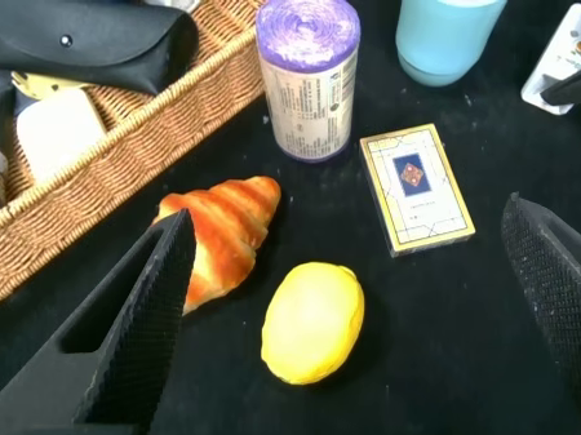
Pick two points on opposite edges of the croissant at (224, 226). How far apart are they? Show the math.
Physical span ≈ 6.9 cm
Edges: (211, 189), (243, 280)
Span in the image = √((243 - 211)² + (280 - 189)²) = 96 px
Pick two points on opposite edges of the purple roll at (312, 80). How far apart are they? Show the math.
Physical span ≈ 5.9 cm
Edges: (264, 80), (354, 80)
Span in the image = 354 - 264 = 90 px
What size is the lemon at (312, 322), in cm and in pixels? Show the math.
Physical span ≈ 7.4 cm
Edges: (295, 383), (329, 265)
Span in the image = √((329 - 295)² + (383 - 265)²) = 123 px
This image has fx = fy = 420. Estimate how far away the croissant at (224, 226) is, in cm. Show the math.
Distance = focal length × physical span / span in the image = 420 × 6.9 / 96 = 30.2 cm
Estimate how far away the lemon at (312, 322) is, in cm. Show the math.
Distance = focal length × physical span / span in the image = 420 × 7.4 / 123 = 25.3 cm
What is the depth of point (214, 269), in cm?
28.0
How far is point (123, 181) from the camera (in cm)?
32.3
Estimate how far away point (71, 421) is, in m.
0.062
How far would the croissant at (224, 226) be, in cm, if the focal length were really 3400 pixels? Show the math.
Distance = focal length × physical span / span in the image = 3400 × 6.9 / 96 = 244.4 cm
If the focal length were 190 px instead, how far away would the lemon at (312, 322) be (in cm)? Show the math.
Distance = focal length × physical span / span in the image = 190 × 7.4 / 123 = 11.4 cm
